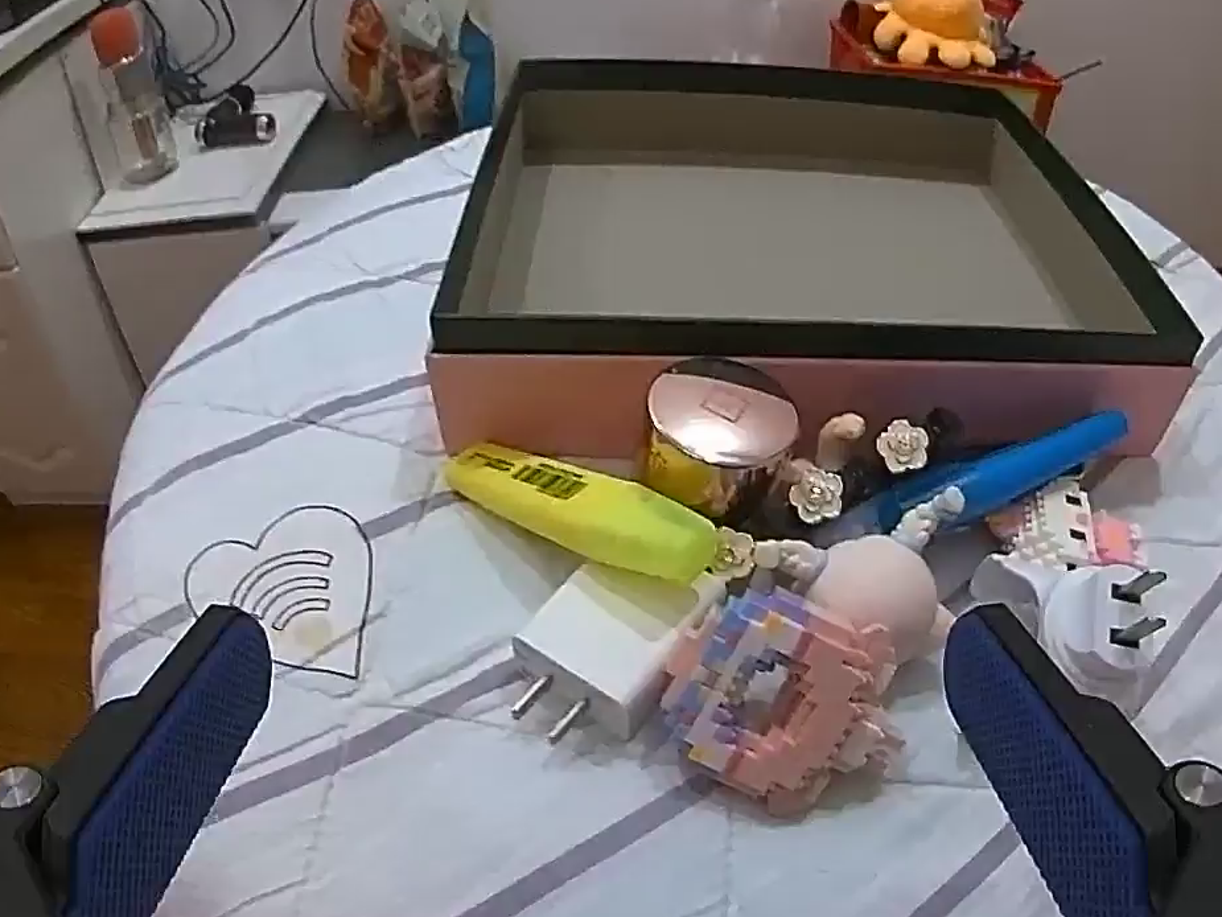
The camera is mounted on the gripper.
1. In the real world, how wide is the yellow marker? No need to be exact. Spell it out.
twenty-five millimetres
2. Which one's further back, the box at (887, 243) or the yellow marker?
the box
